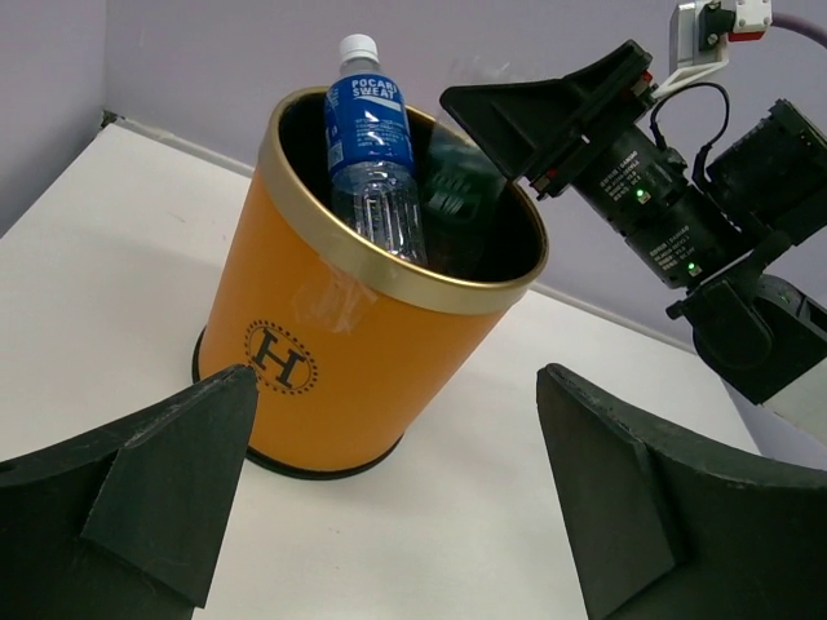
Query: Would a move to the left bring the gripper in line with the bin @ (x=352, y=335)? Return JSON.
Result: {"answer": true}
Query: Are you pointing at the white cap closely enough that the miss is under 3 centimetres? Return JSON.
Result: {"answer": false}
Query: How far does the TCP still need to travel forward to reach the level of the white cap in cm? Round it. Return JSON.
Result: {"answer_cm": 32}
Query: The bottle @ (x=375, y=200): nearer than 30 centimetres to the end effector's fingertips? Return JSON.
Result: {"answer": true}
